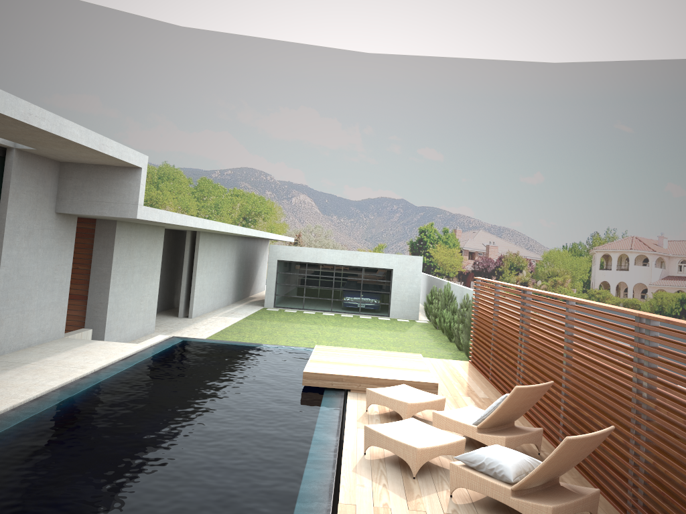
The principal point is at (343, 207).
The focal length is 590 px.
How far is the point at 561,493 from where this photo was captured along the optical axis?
4.83 meters

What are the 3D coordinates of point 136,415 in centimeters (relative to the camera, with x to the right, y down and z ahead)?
(-237, 240, 680)

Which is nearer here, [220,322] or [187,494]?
[187,494]

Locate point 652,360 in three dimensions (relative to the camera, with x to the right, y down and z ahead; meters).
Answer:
(2.49, 1.23, 4.76)

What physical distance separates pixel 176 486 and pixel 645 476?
12.6 feet

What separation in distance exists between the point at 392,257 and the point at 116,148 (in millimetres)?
17818

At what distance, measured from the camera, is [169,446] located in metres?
5.89

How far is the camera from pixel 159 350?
10.8 meters

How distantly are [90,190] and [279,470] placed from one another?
7.04 metres

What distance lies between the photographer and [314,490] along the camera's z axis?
201 inches

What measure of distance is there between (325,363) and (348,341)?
8.36 m

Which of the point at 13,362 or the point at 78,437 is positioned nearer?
the point at 78,437

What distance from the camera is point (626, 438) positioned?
5.21m

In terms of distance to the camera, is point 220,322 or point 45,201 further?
point 220,322

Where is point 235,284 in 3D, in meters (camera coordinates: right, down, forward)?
(-4.89, 3.52, 26.91)

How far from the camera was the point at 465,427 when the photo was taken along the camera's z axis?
650 centimetres

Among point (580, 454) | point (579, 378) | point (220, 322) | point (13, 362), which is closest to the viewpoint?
point (580, 454)

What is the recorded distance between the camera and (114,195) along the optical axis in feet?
34.9

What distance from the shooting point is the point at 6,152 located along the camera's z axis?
9.28 m

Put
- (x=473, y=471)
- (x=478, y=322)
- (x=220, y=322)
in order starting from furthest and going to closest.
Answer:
1. (x=220, y=322)
2. (x=478, y=322)
3. (x=473, y=471)

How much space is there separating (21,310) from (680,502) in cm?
955

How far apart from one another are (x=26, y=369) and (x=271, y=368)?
370cm

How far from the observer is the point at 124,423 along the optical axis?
21.3 feet
